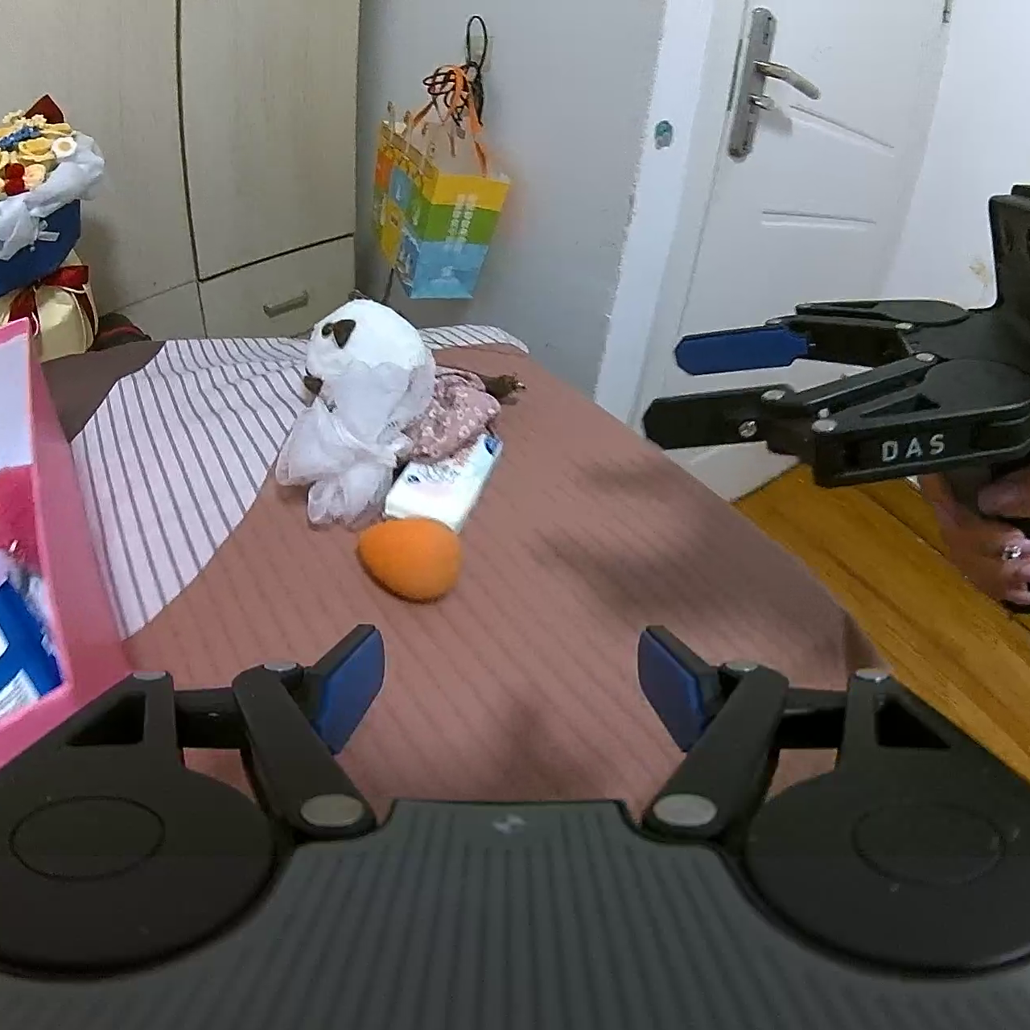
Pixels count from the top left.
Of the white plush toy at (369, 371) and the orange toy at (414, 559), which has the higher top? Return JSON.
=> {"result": "white plush toy"}
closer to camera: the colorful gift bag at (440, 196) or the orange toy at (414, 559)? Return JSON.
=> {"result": "orange toy"}
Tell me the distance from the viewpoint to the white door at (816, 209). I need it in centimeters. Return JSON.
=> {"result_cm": 84.5}
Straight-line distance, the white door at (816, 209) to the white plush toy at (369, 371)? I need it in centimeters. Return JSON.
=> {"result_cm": 91.5}
